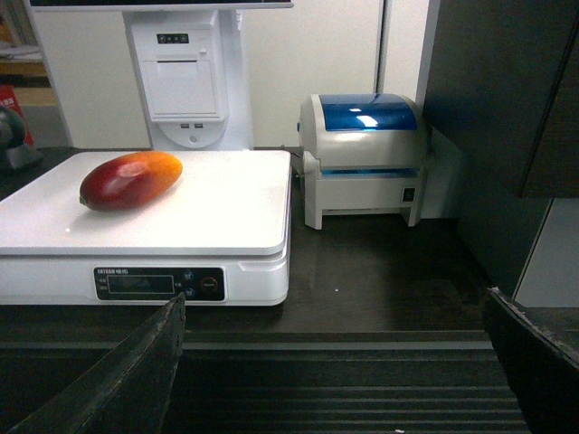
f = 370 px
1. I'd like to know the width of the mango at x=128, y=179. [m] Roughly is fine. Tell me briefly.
Side to side, the width of the mango at x=128, y=179 is about 0.06m.
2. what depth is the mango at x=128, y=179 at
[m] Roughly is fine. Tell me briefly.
The mango at x=128, y=179 has a depth from the camera of 0.39m.
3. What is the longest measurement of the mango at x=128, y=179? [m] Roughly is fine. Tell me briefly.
Tip to tip, the mango at x=128, y=179 measures about 0.11m.
